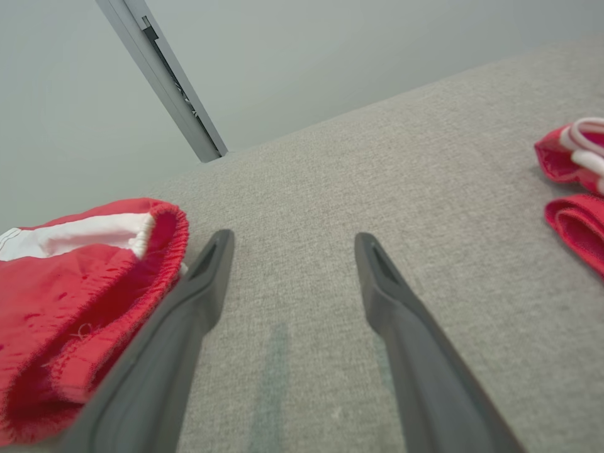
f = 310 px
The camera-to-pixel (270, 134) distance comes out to 59.9 centimetres.
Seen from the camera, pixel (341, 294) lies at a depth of 14.1 centimetres.
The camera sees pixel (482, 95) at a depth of 23.4 centimetres.
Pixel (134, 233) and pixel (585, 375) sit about 18.5 centimetres from each other.
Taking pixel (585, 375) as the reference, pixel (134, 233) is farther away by 5.6 centimetres.
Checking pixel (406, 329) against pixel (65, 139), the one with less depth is pixel (406, 329).
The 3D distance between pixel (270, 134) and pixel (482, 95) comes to 42.5 centimetres.
